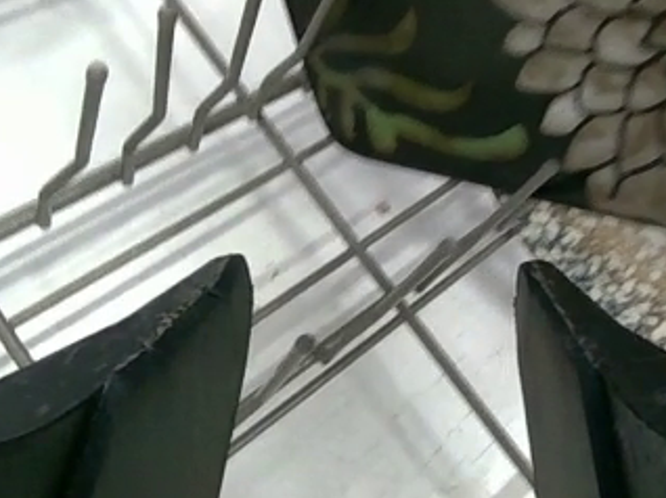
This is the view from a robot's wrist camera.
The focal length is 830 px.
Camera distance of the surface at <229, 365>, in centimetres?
13.2 cm.
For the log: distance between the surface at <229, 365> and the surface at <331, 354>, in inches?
6.9 in.
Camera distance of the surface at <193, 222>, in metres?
0.310 m.
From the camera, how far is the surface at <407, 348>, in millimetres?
320 mm.
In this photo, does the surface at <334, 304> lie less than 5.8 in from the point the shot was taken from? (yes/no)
No.
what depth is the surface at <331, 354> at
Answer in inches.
12.0 in.
